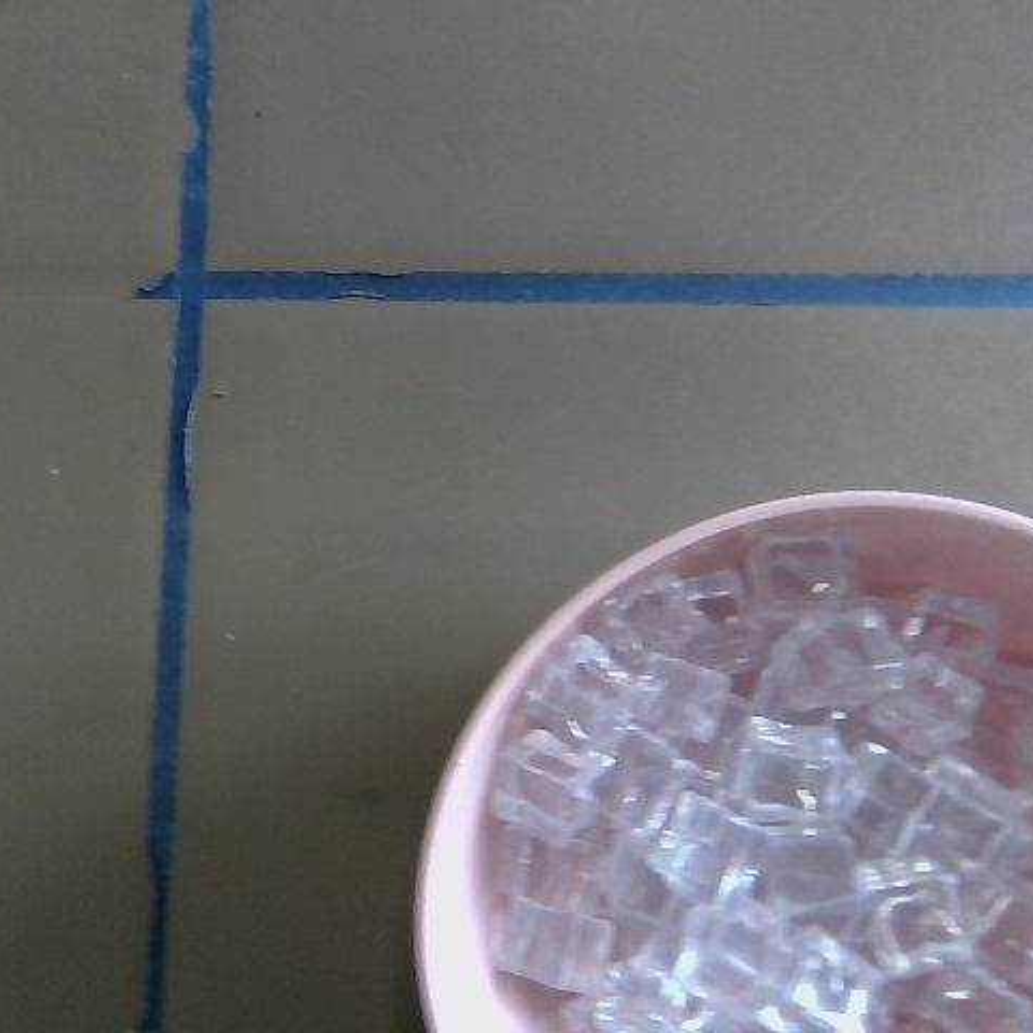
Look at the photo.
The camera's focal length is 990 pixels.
Operator: What's the minimum gripper opening that fits around the ice located at 788,765?
(1) 0.059 meters (2) 0.041 meters (3) 0.028 meters (4) 0.086 meters
Robot: (3)
